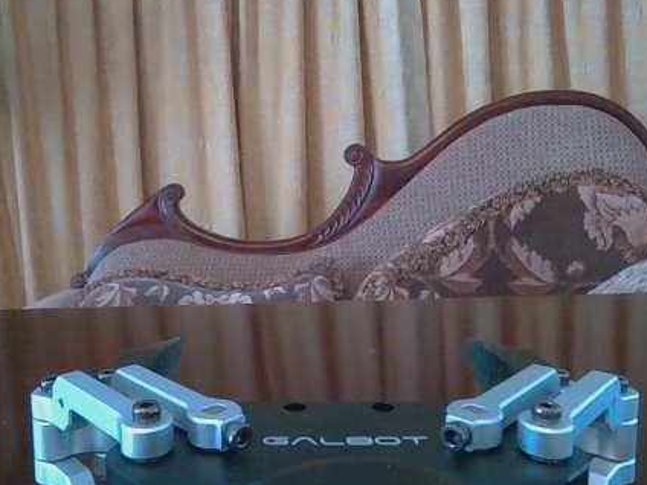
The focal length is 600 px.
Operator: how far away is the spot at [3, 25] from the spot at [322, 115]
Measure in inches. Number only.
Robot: 52.9
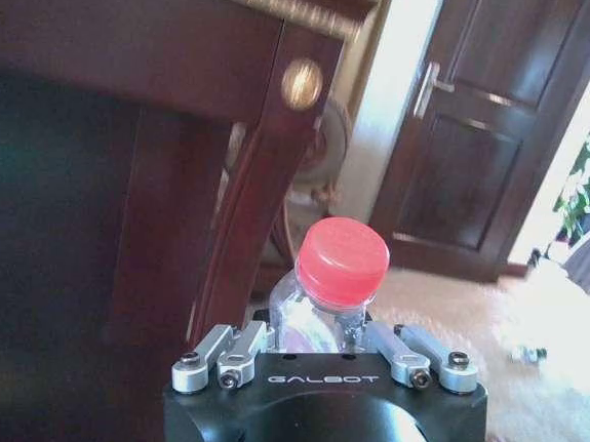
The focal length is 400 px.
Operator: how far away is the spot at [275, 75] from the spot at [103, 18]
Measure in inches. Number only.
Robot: 6.7
